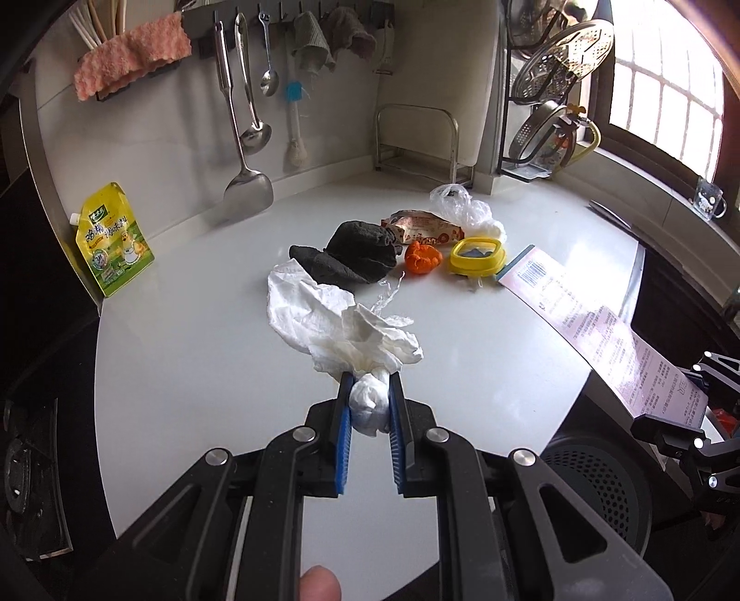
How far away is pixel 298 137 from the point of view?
0.47 m

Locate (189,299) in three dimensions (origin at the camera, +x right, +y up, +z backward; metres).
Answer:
(-0.244, 0.013, -0.327)

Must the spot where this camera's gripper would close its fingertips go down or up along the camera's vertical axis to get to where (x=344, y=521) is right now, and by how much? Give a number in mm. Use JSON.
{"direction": "down", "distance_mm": 114}

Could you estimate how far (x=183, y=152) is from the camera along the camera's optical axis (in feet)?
1.18

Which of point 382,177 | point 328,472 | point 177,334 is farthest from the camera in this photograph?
point 382,177

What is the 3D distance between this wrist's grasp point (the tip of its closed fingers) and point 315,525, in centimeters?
12.6

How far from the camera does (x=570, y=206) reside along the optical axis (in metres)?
0.50

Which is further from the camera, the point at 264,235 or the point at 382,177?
the point at 382,177

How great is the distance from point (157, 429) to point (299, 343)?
220 millimetres

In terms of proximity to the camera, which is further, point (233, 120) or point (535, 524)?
point (233, 120)

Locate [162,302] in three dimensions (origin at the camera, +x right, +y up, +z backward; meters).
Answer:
(-0.298, 0.010, -0.328)

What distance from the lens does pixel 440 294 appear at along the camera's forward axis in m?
0.31

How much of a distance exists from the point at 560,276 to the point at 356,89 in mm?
534

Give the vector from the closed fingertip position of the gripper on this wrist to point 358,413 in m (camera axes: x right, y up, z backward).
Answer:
(-0.004, -0.003, 0.034)

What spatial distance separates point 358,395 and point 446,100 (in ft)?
1.74

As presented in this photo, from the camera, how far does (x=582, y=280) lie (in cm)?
32.2

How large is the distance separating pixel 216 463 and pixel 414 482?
0.06 metres

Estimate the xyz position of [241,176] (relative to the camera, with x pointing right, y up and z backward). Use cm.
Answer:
(-21.1, 21.8, -39.5)

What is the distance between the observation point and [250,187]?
0.42 metres

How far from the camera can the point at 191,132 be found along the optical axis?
346 millimetres

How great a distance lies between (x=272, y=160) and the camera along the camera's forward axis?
0.48m

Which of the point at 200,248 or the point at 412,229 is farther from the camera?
the point at 200,248

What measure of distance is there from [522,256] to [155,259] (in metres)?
0.62

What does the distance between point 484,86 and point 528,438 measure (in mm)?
517

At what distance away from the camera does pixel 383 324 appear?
124 mm

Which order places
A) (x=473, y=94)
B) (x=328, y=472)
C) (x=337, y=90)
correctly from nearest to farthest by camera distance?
(x=328, y=472), (x=473, y=94), (x=337, y=90)

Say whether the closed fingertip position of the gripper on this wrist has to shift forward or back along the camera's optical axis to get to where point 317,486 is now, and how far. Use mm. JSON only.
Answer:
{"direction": "back", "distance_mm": 65}
